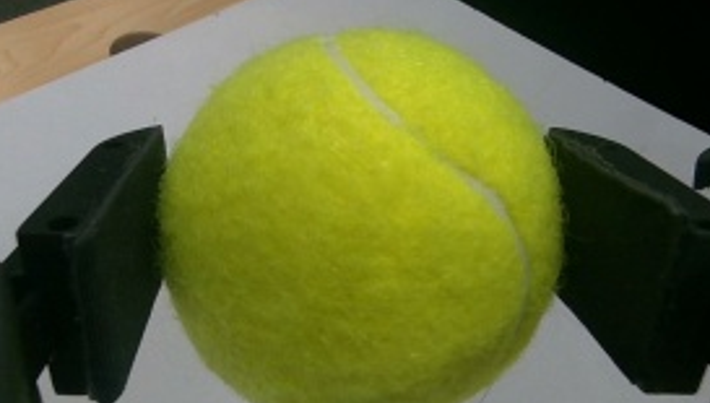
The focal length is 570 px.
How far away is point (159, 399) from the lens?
0.725ft

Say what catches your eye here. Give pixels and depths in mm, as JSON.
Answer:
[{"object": "fuzzy yellow-green tennis ball", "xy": [360, 222], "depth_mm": 64}]

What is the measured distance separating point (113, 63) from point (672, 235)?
1.162 ft

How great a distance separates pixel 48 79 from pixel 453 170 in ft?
1.24

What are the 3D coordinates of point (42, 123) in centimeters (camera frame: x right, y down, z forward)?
(-17.6, -4.4, 30.7)

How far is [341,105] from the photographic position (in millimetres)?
66

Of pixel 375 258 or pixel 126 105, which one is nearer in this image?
pixel 375 258

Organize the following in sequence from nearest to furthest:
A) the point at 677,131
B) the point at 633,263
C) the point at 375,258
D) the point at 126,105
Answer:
the point at 375,258
the point at 633,263
the point at 126,105
the point at 677,131

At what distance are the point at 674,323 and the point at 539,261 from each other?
2.2 centimetres

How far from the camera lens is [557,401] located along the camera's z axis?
0.27 metres

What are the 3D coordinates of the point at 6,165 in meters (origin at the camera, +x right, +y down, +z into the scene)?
(-0.182, -0.019, 0.282)

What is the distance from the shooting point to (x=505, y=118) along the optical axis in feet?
0.24

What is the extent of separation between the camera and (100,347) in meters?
0.07

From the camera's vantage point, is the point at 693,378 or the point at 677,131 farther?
the point at 677,131

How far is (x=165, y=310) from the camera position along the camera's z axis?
24.8 centimetres

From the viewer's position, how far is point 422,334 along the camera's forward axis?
0.223ft

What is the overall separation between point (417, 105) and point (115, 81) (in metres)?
0.32

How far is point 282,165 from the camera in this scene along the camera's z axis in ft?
0.21
